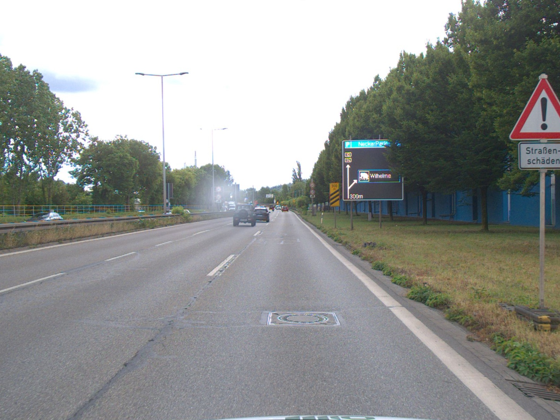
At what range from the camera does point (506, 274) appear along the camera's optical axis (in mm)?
11137

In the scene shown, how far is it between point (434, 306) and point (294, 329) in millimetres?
2985

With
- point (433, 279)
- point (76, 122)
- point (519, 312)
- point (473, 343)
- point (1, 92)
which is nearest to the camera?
point (473, 343)

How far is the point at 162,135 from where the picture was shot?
44864mm

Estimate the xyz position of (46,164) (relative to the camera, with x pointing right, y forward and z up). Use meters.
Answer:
(-30.46, 74.90, 5.65)

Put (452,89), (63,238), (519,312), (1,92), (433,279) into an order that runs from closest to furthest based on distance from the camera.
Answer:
(519,312) → (433,279) → (63,238) → (452,89) → (1,92)

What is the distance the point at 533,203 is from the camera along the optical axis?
34361 mm

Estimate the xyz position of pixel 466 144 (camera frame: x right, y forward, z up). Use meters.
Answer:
(8.66, 25.98, 2.90)

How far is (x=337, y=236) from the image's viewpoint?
27529mm

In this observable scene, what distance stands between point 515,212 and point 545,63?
24909mm

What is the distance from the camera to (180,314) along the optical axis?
8082mm

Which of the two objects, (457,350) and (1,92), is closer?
(457,350)

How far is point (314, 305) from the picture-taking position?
348 inches

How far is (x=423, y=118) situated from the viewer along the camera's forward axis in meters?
27.3

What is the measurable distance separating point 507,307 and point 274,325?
3.11 metres

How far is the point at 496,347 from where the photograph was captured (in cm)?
646

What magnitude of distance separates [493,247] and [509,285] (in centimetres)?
877

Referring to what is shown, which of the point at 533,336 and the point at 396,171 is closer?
the point at 533,336

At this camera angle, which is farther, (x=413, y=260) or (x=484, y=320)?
(x=413, y=260)

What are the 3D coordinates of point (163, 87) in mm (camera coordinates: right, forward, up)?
(-9184, 45039, 9234)

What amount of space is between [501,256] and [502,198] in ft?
87.5

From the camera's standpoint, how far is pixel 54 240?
2211 cm

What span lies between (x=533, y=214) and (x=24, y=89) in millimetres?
54170
